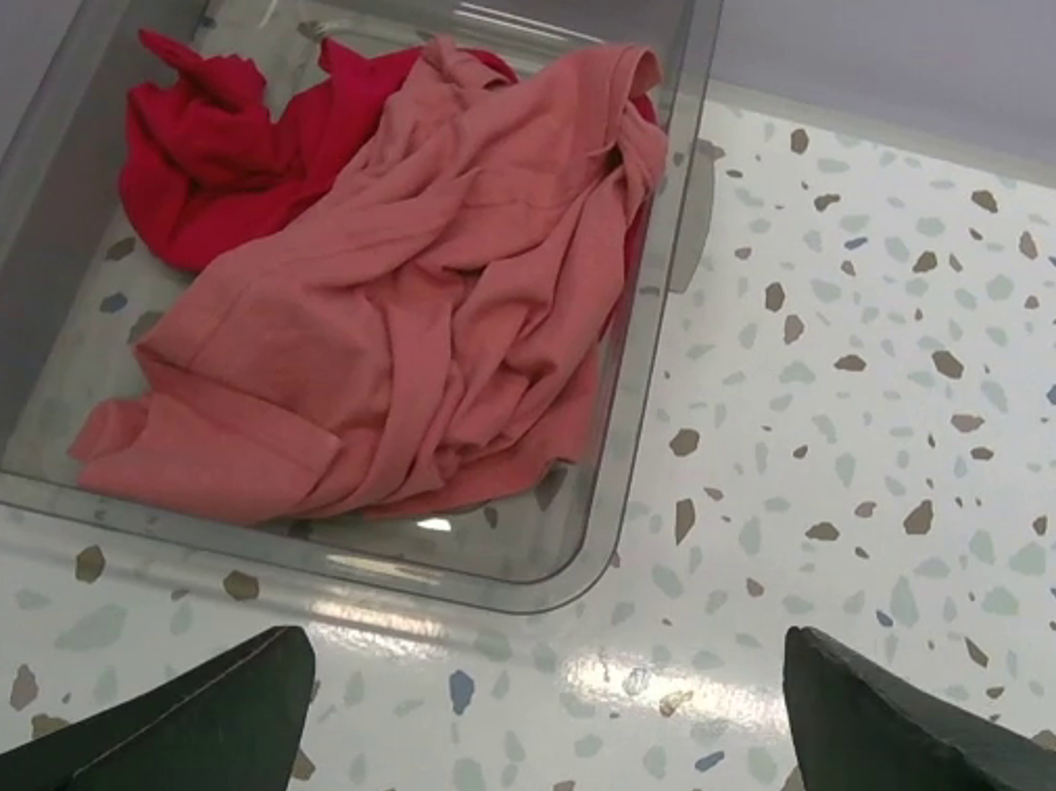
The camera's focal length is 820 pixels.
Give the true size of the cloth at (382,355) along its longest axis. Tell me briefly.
The maximum extent of the cloth at (382,355) is roughly 270 millimetres.

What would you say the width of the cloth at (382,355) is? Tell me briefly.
The span of the cloth at (382,355) from edge to edge is 167 millimetres.

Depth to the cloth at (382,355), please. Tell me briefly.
The z-distance from the camera to the cloth at (382,355) is 374 millimetres.

